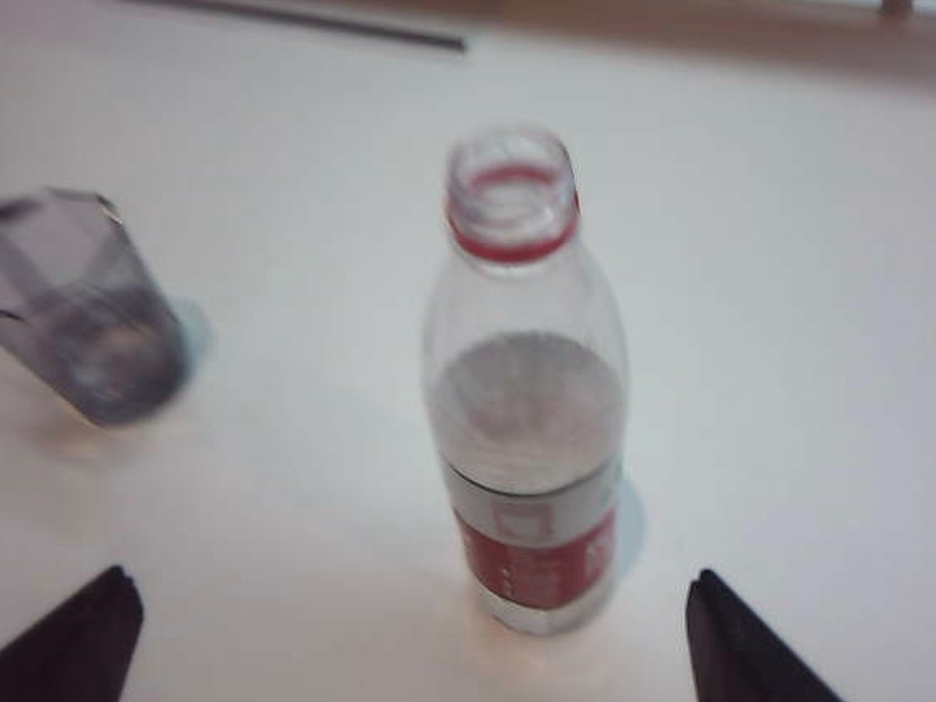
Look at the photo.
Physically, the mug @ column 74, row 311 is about 12.9cm in length.
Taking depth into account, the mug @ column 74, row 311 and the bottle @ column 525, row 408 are 24.7cm apart.
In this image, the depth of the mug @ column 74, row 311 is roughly 34.6cm.
